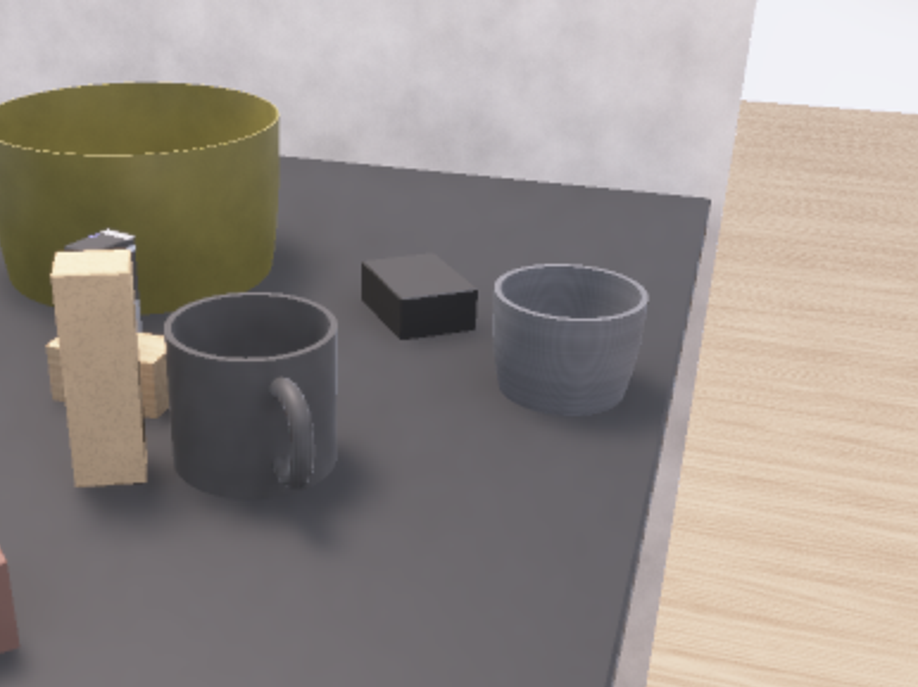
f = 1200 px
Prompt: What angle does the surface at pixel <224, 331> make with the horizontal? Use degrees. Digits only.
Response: 90

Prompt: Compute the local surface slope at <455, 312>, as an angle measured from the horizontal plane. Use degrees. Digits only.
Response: 90

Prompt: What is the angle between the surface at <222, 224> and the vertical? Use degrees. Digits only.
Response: 3

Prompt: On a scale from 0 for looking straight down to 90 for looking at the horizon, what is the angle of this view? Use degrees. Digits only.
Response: 66

